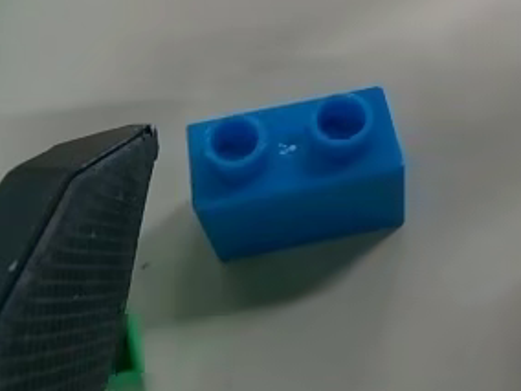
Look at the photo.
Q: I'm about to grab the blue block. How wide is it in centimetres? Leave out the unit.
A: 3.0
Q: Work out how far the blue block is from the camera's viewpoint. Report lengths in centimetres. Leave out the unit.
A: 10.3
